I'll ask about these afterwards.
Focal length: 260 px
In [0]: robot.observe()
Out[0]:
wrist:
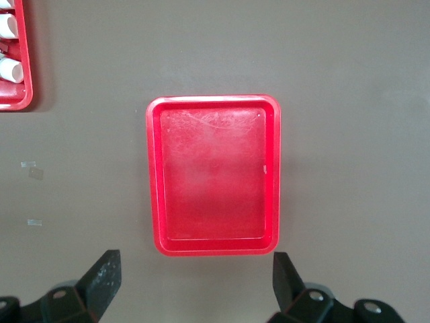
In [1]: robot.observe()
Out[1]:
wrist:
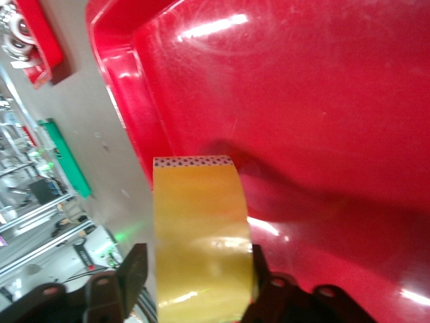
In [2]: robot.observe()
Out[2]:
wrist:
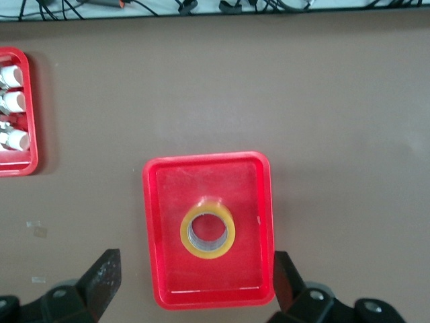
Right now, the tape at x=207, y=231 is 426 millimeters from the gripper tips.
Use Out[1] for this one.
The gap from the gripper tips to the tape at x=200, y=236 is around 38 millimeters.
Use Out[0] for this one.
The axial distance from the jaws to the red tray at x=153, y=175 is 370 millimeters.
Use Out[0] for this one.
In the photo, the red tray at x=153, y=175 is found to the left of the gripper.
